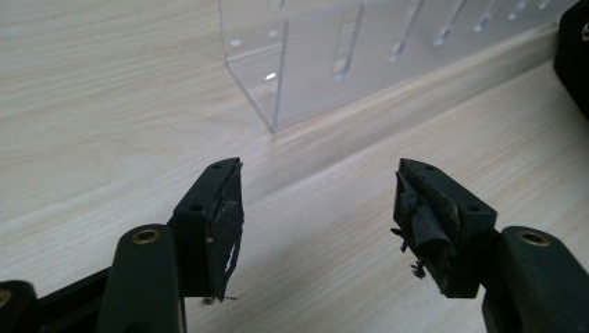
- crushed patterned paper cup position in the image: No crushed patterned paper cup visible.
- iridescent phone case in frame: NO.
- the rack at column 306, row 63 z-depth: 14.2 cm.
